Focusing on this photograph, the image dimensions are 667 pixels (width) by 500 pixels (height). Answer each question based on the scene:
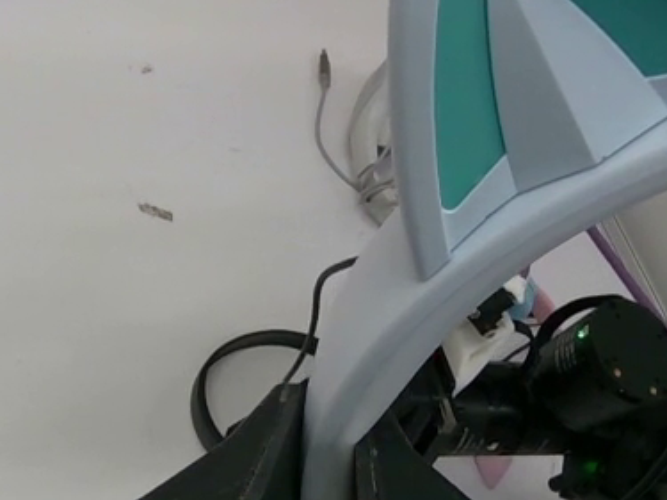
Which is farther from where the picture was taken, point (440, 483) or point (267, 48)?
point (267, 48)

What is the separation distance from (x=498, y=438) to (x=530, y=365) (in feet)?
0.144

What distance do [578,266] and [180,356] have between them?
49.1 cm

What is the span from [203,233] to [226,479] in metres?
0.563

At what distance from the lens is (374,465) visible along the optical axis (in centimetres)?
9.7

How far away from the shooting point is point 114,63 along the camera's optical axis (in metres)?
0.706

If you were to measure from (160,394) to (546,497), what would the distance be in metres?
0.372

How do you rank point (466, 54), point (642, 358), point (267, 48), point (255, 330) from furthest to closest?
point (267, 48)
point (255, 330)
point (642, 358)
point (466, 54)

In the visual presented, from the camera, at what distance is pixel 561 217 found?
3.47 inches

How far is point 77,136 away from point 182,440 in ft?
0.963

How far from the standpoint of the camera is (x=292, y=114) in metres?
0.765

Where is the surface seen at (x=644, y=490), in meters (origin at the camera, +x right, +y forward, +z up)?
(0.170, 0.363, -0.131)

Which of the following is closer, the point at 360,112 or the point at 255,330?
the point at 255,330

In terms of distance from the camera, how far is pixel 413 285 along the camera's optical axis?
0.321ft

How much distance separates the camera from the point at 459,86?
85mm

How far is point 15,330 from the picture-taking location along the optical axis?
1.750 feet

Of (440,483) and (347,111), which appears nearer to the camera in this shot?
(440,483)

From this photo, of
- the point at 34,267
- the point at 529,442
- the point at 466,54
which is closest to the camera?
the point at 466,54

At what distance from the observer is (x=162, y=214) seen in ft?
2.090

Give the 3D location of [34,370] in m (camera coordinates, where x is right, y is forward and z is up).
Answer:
(-0.224, 0.522, -0.091)

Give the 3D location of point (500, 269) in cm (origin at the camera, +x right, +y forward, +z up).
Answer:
(2.2, 9.3, -0.3)

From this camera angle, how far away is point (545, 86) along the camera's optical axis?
0.277 feet

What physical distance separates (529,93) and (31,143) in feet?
2.012
